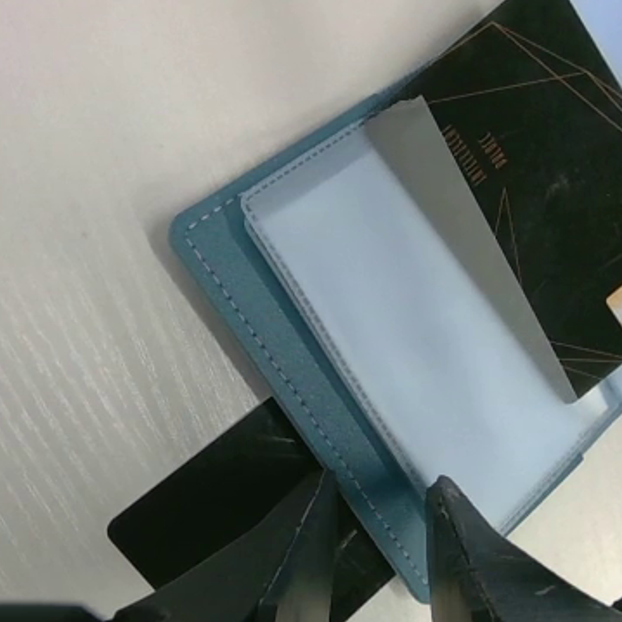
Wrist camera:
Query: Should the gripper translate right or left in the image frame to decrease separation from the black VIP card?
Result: Right
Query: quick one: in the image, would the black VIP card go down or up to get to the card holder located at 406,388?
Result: Down
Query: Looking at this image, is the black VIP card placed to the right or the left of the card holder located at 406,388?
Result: Right
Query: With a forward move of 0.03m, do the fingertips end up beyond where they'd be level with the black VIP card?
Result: No
